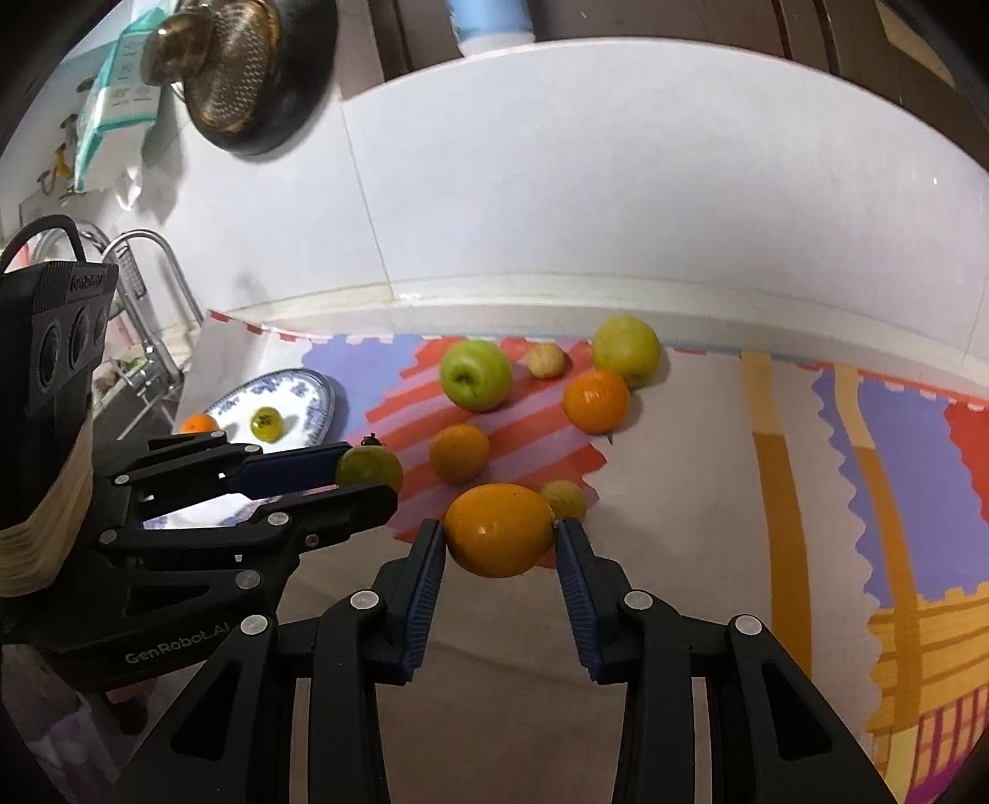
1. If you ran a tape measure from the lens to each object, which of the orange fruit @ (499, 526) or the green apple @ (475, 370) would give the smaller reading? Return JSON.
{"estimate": "the orange fruit"}
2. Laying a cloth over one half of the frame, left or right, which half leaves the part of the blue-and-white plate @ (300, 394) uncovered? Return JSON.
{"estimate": "right"}
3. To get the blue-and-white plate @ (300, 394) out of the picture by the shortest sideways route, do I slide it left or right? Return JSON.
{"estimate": "left"}
